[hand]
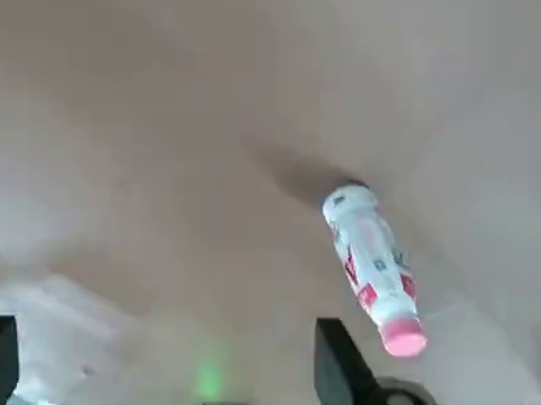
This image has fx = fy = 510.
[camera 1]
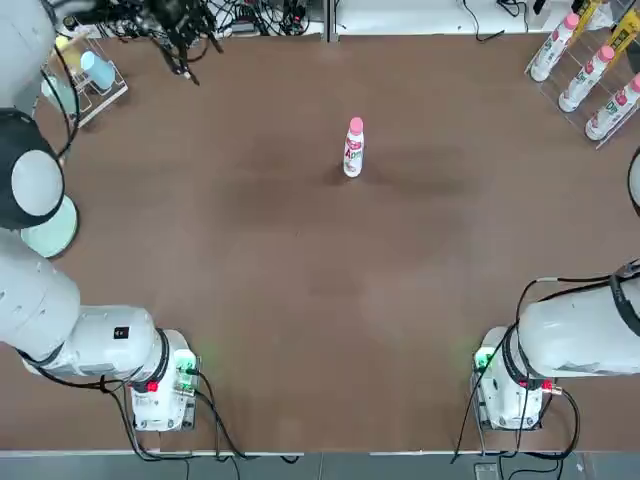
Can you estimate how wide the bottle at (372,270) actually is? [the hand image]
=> Approx. 66mm.
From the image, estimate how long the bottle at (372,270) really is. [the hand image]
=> Approx. 203mm.
